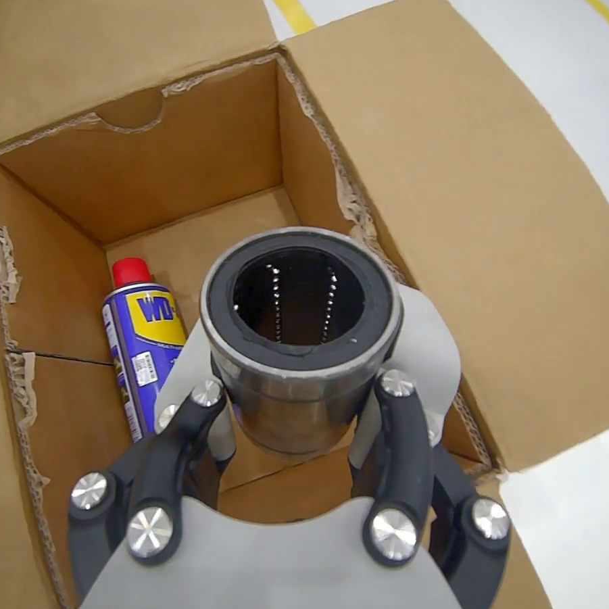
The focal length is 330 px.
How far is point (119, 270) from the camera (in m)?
0.305
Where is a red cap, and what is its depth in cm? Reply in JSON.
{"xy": [130, 270], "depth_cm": 30.4}
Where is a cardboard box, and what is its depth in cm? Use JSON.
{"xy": [145, 116], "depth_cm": 24.3}
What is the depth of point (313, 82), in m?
0.215
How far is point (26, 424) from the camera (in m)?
0.178
